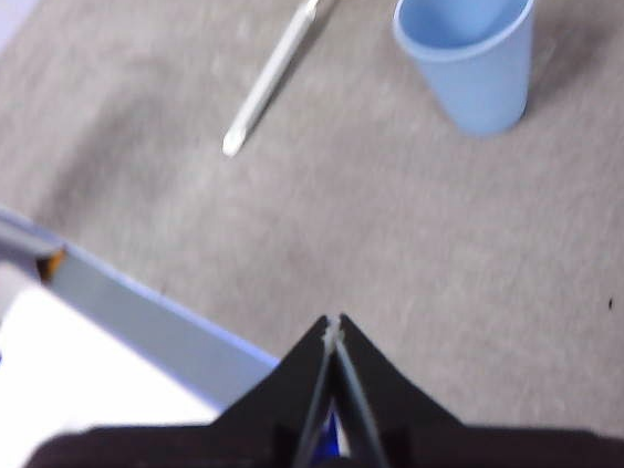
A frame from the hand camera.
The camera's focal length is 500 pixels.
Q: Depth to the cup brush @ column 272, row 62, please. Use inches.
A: 19.3 inches, roughly.
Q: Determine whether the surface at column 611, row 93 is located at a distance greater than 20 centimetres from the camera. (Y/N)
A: Y
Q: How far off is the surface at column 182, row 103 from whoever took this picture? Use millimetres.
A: The depth is 542 millimetres.
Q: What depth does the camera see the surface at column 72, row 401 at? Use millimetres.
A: About 451 millimetres.
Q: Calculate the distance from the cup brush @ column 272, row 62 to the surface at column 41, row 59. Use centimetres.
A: Best guess: 41.0 centimetres.
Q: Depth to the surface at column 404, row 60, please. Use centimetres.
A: Roughly 43.4 centimetres from the viewpoint.
